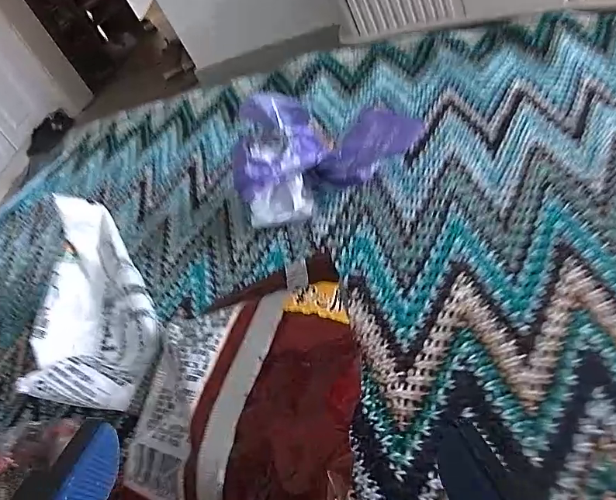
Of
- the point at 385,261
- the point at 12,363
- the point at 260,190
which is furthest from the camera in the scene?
the point at 12,363

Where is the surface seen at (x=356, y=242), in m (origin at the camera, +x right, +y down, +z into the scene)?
(0.021, -0.004, 0.212)

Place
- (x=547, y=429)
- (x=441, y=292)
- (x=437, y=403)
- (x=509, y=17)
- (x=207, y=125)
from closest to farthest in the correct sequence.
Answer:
1. (x=547, y=429)
2. (x=437, y=403)
3. (x=441, y=292)
4. (x=207, y=125)
5. (x=509, y=17)

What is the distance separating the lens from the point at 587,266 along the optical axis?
6.26 inches

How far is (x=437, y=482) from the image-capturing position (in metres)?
0.130

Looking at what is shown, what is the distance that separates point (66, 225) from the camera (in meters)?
0.216

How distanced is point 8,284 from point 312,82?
274mm

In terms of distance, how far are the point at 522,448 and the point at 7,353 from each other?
0.292 m

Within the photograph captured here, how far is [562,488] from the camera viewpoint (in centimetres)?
11.3

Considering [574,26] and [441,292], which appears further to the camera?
[574,26]

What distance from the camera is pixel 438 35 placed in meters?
0.307

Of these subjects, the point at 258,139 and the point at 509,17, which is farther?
the point at 509,17

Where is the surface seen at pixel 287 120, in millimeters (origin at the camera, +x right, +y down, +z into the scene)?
(-9, -62, 224)

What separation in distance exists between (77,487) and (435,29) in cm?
127.3

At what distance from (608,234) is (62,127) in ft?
8.001

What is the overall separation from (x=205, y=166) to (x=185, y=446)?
208mm

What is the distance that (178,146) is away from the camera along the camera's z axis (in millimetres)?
344

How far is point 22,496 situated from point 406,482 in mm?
110

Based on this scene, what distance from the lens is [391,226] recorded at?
210 millimetres

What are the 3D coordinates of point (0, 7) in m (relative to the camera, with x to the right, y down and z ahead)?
(-1.501, -1.279, 1.811)

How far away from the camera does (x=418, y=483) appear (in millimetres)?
132

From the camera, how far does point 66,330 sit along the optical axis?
0.209m

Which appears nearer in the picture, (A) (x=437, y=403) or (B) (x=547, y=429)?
(B) (x=547, y=429)
